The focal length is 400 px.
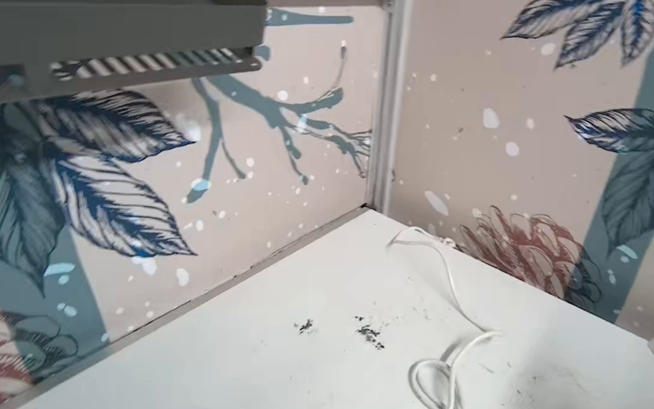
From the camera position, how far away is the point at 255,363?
0.522m

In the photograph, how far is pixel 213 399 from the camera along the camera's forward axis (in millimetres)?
476

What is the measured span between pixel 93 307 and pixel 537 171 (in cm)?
68.4

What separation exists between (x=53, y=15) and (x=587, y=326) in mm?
710

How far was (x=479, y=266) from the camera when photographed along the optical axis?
0.709m

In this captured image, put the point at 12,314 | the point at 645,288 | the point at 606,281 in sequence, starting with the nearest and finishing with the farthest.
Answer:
the point at 12,314
the point at 645,288
the point at 606,281

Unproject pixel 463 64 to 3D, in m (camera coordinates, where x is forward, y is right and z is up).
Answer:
(0.693, 0.240, 0.228)

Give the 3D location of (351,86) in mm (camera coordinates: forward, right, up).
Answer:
(771, 50, 207)

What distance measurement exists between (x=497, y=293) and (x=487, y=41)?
38.7cm

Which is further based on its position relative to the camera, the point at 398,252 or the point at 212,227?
the point at 398,252

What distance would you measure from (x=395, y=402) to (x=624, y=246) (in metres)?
0.436

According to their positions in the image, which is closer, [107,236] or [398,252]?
[107,236]

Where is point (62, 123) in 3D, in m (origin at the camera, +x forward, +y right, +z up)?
(0.467, -0.281, 0.081)

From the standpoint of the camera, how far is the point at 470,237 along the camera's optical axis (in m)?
0.795

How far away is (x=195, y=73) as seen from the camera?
0.391 metres

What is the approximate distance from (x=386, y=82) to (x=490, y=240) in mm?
355

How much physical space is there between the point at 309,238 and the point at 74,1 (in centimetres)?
50.4

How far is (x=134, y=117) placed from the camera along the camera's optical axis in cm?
51.8

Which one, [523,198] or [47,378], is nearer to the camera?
[47,378]

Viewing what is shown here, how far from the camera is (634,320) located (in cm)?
62.1

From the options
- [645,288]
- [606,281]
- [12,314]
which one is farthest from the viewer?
[606,281]

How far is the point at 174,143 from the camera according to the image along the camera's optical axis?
22.21 inches

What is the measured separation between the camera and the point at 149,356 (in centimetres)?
53.0
